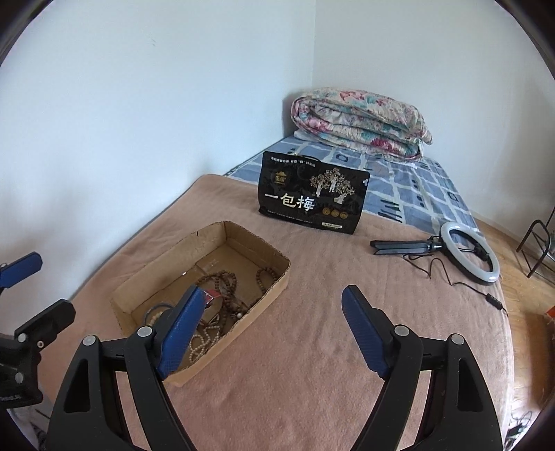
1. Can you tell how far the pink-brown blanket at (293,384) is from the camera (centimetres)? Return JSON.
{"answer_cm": 23.0}
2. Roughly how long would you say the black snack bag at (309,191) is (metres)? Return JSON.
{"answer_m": 0.233}
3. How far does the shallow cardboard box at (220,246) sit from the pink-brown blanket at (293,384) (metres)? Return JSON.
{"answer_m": 0.287}
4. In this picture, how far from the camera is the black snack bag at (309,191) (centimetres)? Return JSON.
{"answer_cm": 45.2}
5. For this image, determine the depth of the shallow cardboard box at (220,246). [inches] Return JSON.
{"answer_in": 16.3}
